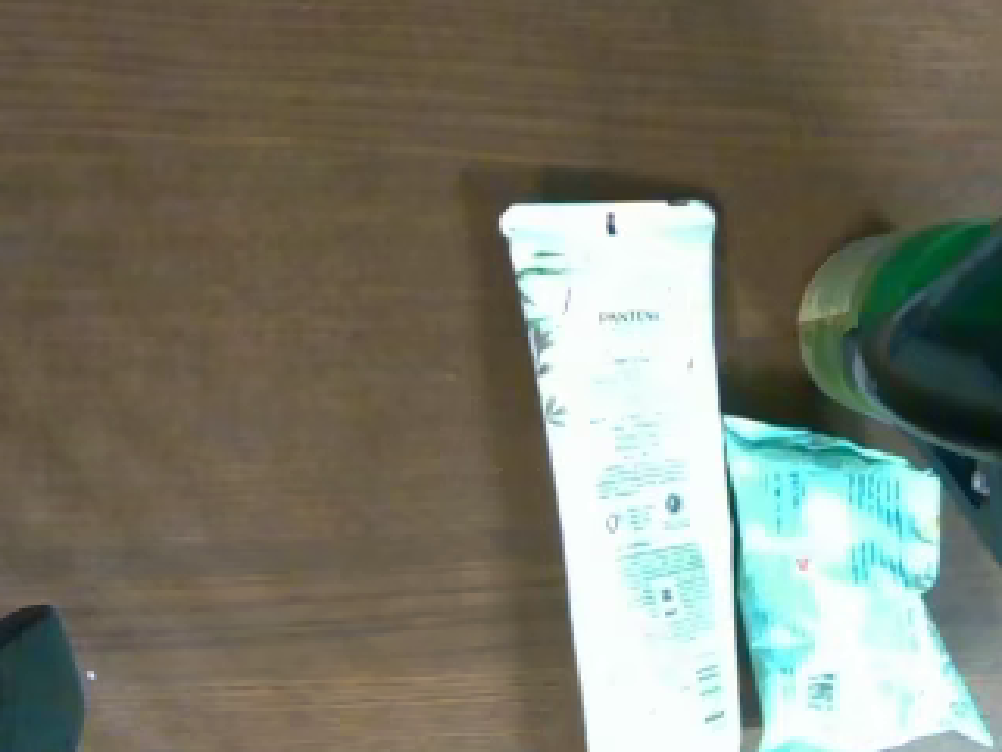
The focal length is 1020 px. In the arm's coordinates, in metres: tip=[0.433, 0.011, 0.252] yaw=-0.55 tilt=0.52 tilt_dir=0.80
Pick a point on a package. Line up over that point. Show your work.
Package: at (835, 503)
Where the gripper would land: (496, 435)
Error right in the picture ≈ 0.110 m
Error up in the picture ≈ -0.019 m
Picture right, in the arm's axes = (cos(yaw), sin(yaw)) = (cos(-0.55), sin(-0.55)) = (0.853, -0.523)
Picture up, in the arm's axes = (-sin(yaw), cos(yaw)) = (0.523, 0.853)
Move = error right * picture right + error up * picture up = 0.110 * (0.853, -0.523) + (-0.019) * (0.523, 0.853) = (0.084, -0.074) m
Goal = tip + move = (0.433, 0.011) + (0.084, -0.074) = (0.517, -0.063) m
Length of the move = sqrt(0.084^2 + (-0.074)^2) = 0.112 m
Lined up before moving (within 0.02 m)? 0.112 >= 0.02, so no
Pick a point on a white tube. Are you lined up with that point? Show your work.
White tube: at (613, 257)
Where the gripper would land: (496, 435)
Error right in the picture ≈ 0.038 m
Error up in the picture ≈ 0.061 m
Picture right, in the arm's axes = (cos(yaw), sin(yaw)) = (cos(-0.55), sin(-0.55)) = (0.853, -0.523)
Picture up, in the arm's axes = (-sin(yaw), cos(yaw)) = (0.523, 0.853)
Move = error right * picture right + error up * picture up = 0.038 * (0.853, -0.523) + 0.061 * (0.523, 0.853) = (0.064, 0.032) m
Goal = tip + move = (0.433, 0.011) + (0.064, 0.032) = (0.497, 0.043) m
Length of the move = sqrt(0.064^2 + 0.032^2) = 0.072 m
Lined up (within 0.02 m)? 0.072 >= 0.02, so no
